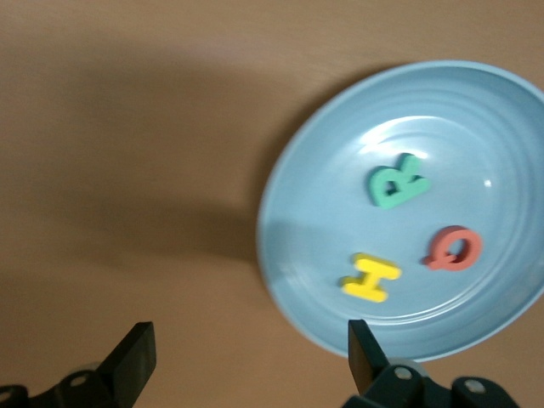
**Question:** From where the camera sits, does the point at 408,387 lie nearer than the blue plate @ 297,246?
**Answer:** yes

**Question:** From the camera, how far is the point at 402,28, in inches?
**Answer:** Somewhere near 7.3 inches.

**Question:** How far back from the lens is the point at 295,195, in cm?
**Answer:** 20.2 centimeters.

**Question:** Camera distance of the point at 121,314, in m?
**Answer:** About 0.235 meters from the camera.

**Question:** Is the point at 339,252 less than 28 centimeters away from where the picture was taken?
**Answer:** yes

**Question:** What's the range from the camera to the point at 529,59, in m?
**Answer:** 0.194 meters, roughly.

